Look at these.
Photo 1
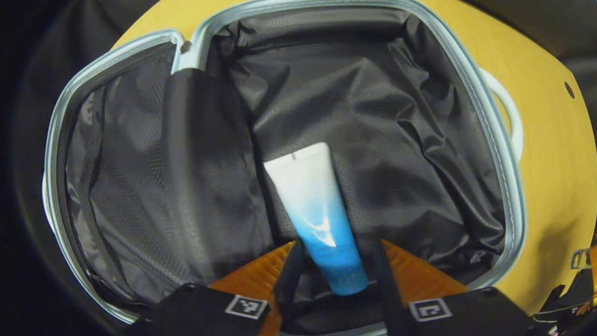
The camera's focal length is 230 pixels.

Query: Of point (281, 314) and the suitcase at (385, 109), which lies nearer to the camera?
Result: point (281, 314)
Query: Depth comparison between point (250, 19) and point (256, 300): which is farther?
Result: point (250, 19)
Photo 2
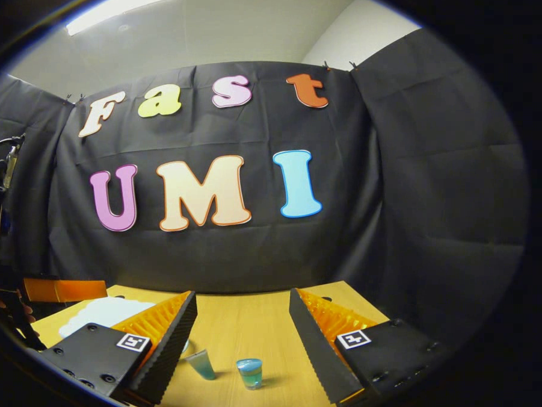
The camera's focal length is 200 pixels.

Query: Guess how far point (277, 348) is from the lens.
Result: 0.377m
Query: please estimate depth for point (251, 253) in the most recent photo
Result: 0.720m
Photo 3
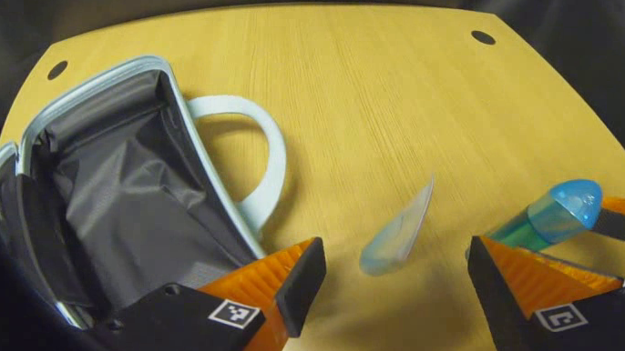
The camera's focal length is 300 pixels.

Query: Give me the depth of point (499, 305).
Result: 0.086m
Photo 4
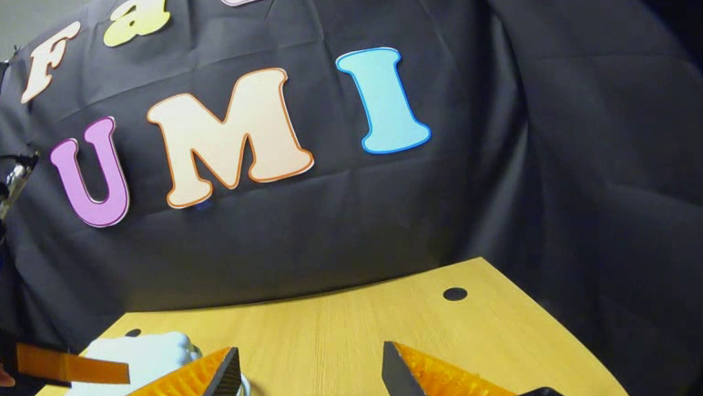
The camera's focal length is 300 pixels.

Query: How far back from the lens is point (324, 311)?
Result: 0.616m
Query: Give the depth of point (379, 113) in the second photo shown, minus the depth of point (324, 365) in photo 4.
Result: 0.316m
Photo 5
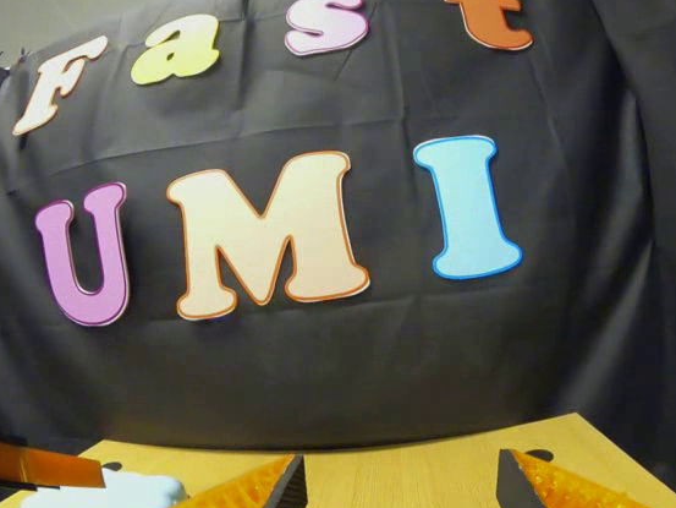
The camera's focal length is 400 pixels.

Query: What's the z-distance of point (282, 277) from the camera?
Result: 0.706m
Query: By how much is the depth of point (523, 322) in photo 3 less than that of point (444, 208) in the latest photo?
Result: 0.626m
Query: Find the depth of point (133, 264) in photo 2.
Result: 0.642m
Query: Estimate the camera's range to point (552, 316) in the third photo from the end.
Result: 0.057m
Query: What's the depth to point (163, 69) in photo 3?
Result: 0.274m
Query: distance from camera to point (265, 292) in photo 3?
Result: 0.106m
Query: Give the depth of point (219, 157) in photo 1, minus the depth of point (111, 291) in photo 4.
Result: -0.453m
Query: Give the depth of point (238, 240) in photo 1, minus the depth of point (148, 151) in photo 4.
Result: -0.439m
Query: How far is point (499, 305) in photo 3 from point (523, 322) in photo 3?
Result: 0.022m
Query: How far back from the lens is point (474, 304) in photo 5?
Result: 0.662m
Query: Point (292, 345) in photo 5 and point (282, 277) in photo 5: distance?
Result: 0.143m
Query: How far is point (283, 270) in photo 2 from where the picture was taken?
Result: 0.736m
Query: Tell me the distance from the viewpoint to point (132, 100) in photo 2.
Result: 0.666m
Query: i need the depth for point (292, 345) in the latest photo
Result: 0.690m
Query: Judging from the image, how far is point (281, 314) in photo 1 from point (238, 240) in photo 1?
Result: 0.077m
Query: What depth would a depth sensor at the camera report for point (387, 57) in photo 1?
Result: 0.199m
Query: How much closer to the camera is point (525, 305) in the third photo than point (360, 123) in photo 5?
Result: 0.670m
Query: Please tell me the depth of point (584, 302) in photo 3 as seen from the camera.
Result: 0.056m
